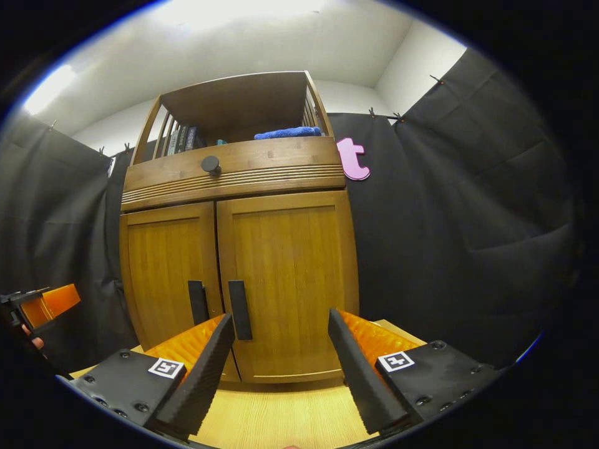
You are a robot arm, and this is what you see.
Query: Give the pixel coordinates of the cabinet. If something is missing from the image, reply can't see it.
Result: x=243, y=262
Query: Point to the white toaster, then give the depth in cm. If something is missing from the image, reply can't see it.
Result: can't see it
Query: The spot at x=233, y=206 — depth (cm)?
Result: It's about 40.5 cm away.
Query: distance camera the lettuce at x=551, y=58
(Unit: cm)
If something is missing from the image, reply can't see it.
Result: can't see it
